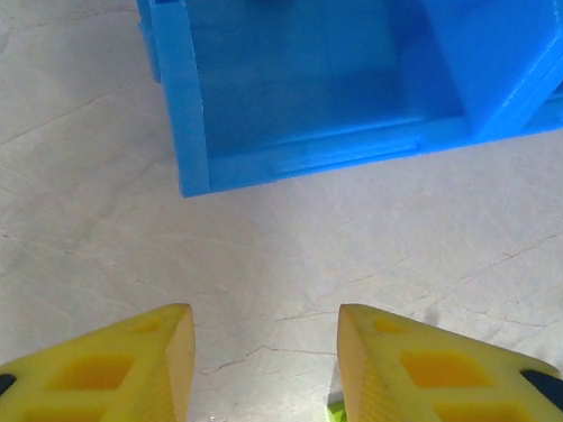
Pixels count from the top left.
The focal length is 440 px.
With a forward move of 30 cm, do the fingertips end up beyond where they'd be level with the blue plastic bin located at (442, 23)? Return a boolean. true
Which way do we move the blue plastic bin located at (442, 23) to line it up with the gripper, right or left in the photo? left
